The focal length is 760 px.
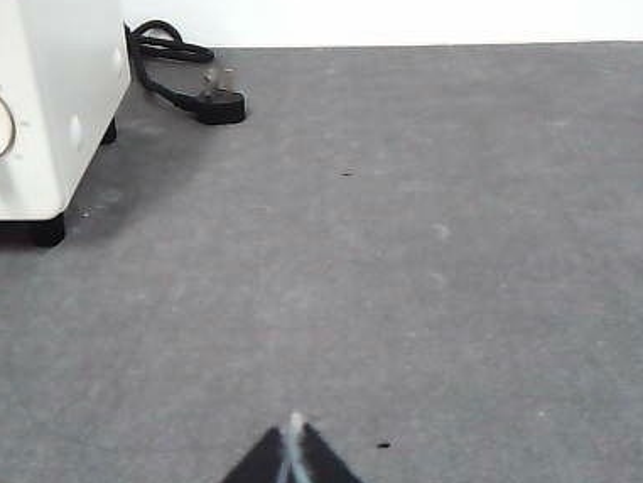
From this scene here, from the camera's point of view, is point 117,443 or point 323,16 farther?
point 323,16

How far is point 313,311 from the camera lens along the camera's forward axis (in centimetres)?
36.6

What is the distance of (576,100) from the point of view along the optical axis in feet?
2.036

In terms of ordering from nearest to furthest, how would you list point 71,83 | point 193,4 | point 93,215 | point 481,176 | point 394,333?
point 394,333 < point 71,83 < point 93,215 < point 481,176 < point 193,4

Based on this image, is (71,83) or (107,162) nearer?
(71,83)

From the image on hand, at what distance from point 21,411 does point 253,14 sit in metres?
0.508

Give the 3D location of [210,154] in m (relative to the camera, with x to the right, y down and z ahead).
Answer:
(-0.077, -0.060, 0.526)

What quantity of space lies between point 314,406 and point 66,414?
100mm

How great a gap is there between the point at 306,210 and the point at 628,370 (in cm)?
20.3

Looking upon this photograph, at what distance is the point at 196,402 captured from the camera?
0.307m

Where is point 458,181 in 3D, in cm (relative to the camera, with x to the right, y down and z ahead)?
(8.7, -3.8, 49.2)

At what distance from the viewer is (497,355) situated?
33.7 cm

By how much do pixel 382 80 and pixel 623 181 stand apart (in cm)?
23.9

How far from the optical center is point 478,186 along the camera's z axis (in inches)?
19.08

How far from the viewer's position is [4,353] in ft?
1.087

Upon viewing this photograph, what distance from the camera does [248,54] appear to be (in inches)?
28.37

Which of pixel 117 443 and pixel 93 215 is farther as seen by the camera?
pixel 93 215

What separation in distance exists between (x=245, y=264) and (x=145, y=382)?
0.337ft

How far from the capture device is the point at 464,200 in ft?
1.536

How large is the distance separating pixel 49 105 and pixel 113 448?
0.175m

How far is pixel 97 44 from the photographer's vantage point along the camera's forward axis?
464 millimetres

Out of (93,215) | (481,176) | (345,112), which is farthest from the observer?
(345,112)

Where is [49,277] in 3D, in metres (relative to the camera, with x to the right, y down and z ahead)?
(-0.139, 0.019, 0.386)
